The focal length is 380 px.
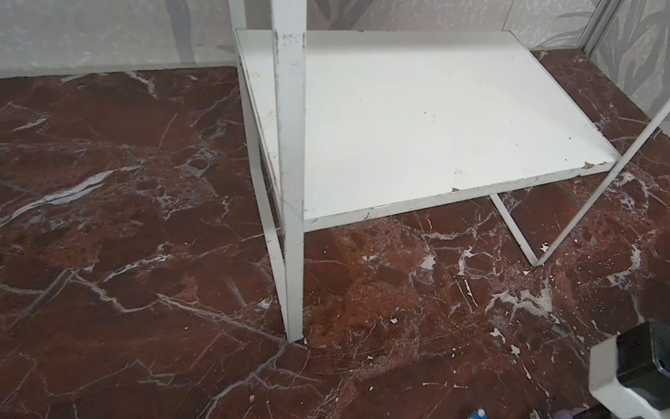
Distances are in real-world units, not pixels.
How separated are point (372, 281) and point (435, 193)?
16.7 centimetres

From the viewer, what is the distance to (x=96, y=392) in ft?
1.105

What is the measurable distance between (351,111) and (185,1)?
384mm

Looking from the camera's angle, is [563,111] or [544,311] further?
[544,311]

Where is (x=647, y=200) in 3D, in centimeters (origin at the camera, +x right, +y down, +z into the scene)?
(47.2, -1.4, 50.1)

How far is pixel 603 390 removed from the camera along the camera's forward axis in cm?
17.7

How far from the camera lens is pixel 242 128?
0.525 metres

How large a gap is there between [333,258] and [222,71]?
0.326m

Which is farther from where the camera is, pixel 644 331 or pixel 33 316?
pixel 33 316

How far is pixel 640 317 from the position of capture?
384 mm

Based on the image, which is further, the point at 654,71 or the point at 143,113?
the point at 654,71

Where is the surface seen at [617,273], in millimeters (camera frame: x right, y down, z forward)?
(354, 75, 420)

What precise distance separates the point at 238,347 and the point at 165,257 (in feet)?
0.378

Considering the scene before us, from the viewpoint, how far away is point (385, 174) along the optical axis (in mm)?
266

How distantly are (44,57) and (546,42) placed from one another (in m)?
0.853

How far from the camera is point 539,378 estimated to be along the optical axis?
342mm

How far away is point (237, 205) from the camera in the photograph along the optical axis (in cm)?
45.1

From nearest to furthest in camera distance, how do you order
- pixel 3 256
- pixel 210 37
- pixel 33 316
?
pixel 33 316, pixel 3 256, pixel 210 37

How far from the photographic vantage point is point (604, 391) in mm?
177

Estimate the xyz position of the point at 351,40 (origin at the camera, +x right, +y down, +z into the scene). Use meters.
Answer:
(0.018, -0.145, 0.365)

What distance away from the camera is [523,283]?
0.406m

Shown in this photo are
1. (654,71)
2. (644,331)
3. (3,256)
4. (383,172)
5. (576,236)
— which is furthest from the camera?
(654,71)

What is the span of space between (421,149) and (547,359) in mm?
249
